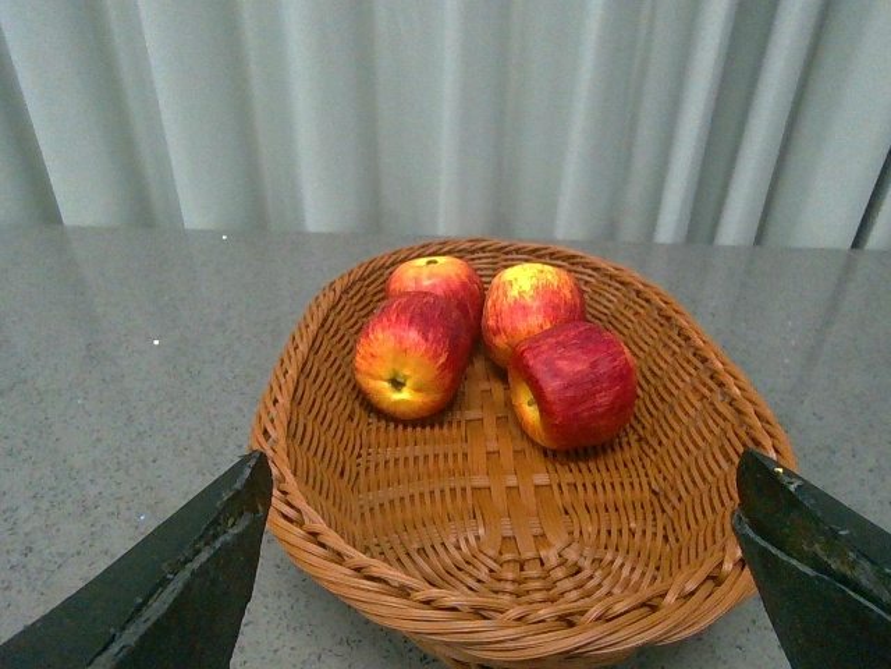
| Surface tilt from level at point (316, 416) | 63 degrees |
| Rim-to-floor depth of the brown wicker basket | 6.0 centimetres |
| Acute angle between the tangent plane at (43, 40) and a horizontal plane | 87 degrees |
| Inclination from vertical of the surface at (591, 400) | 24 degrees |
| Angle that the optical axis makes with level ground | 29 degrees |
